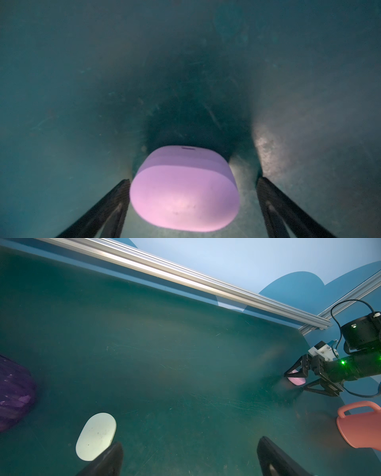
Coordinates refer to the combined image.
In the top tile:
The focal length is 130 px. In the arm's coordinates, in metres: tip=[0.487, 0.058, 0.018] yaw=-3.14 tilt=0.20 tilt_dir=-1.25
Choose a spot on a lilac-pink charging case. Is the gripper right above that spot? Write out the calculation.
Lilac-pink charging case: at (185, 189)
Where the gripper would land: (198, 188)
Error right in the image: about -0.006 m
Error up in the image: about 0.017 m
Image right, in the arm's axes = (cos(yaw), sin(yaw)) = (cos(-3.14), sin(-3.14)) = (-1.000, -0.002)
Image up, in the arm's axes = (-sin(yaw), cos(yaw)) = (0.002, -1.000)
Move = error right * image right + error up * image up = -0.006 * (-1.000, -0.002) + 0.017 * (0.002, -1.000) = (0.006, -0.017) m
Goal = tip + move = (0.487, 0.058) + (0.006, -0.017) = (0.493, 0.041) m
Length of the move = sqrt(0.006^2 + (-0.017)^2) = 0.018 m
Lined up (within 0.02 m)? 0.018 < 0.02, so yes
